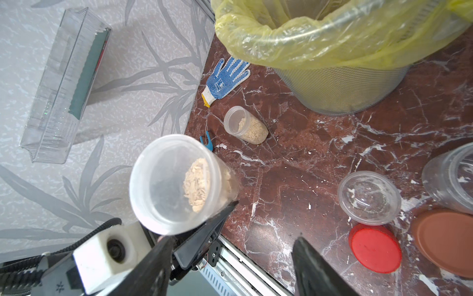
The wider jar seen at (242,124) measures 6 cm across.
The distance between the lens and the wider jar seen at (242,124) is 39 cm.
